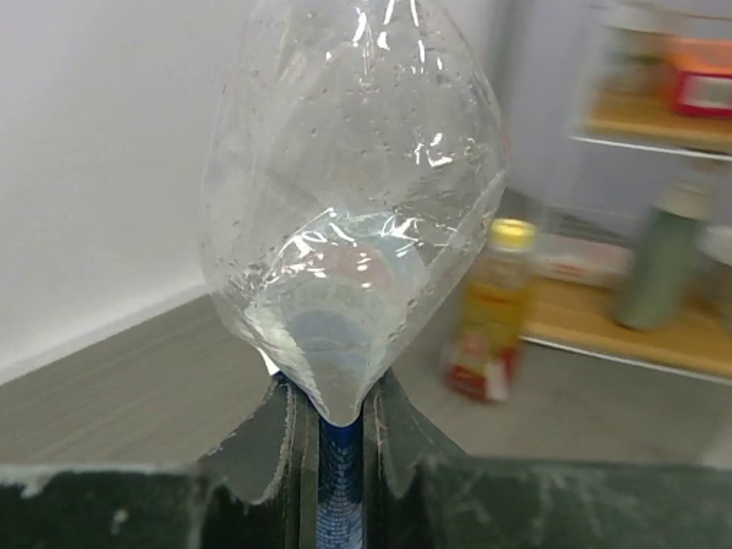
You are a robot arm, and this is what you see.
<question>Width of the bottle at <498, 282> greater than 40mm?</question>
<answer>Yes</answer>
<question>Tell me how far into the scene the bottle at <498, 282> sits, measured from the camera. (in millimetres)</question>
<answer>Around 491mm.</answer>
